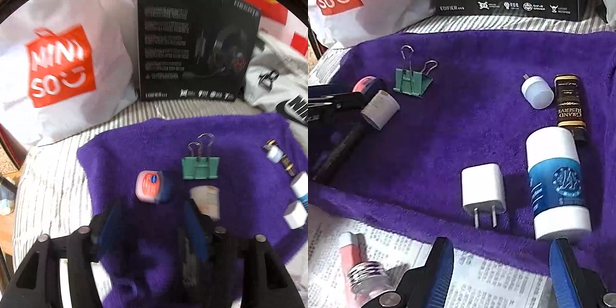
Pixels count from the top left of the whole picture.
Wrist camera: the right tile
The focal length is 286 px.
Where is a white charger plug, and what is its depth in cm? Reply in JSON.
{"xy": [482, 188], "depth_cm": 19.4}
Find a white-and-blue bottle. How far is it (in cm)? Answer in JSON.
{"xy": [558, 182], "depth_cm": 17.6}
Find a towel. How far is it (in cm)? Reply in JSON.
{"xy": [448, 116], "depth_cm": 26.8}
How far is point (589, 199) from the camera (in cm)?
20.2
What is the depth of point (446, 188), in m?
0.230
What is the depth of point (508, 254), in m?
0.171
